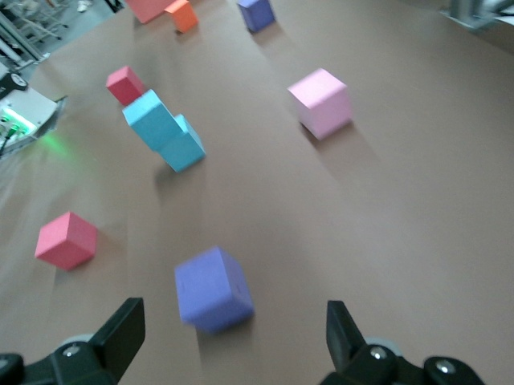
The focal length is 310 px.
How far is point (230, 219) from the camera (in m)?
0.439
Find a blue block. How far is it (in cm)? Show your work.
Pixel: (147, 115)
Opposite edges: (136, 100), (167, 142)
Apparent size = sqrt((167 - 136)**2 + (142 - 100)**2) = 52 px
Real size ~ 7.9 cm
Depth = focal length * real size / apparent size = 310 * 7.9 / 52 = 47.1 cm
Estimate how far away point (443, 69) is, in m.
0.444
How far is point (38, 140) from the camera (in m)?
0.876
